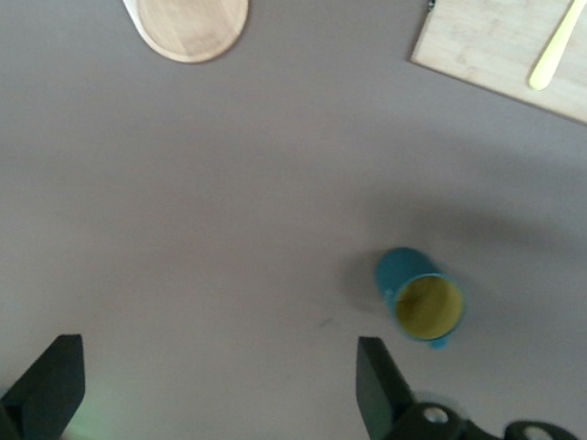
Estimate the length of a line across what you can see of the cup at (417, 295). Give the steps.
Real span ≈ 12.6 cm
Edge pixels: (378, 261), (455, 329)
Span in pixels = √((455 − 378)² + (329 − 261)²) = 103 px
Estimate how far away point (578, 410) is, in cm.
64.0
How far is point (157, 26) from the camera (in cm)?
54.6
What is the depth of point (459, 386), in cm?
63.9
